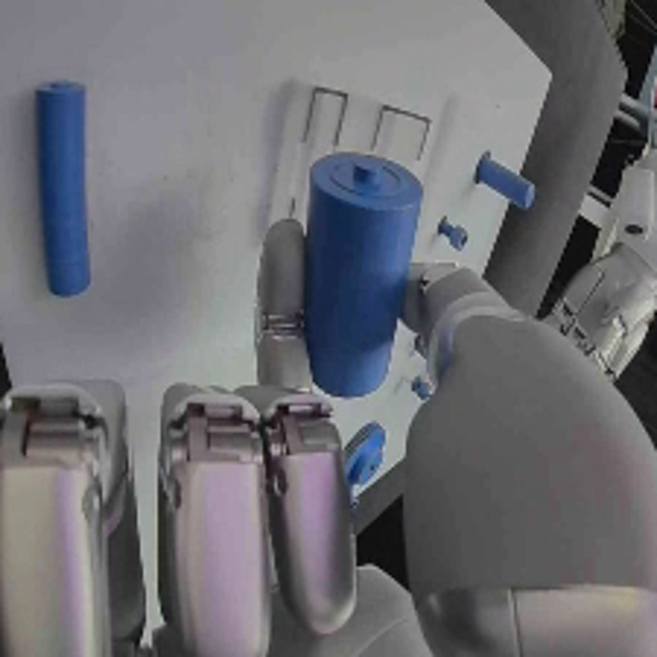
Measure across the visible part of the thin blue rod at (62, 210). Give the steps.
Actual span ≈ 5.0 cm
Edge pixels: (60, 82), (64, 296)
Apparent span = √((64 − 60)² + (296 − 82)²) = 214 px
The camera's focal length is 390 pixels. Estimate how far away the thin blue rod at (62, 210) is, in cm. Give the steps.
Distance from the camera = focal length × actual span / apparent span = 390 × 5.0 / 214 = 9.1 cm
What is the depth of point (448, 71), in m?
0.202
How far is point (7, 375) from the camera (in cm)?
10.8
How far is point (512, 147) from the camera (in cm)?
30.2
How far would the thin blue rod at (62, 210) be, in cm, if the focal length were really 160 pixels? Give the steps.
Distance from the camera = focal length × actual span / apparent span = 160 × 5.0 / 214 = 3.7 cm
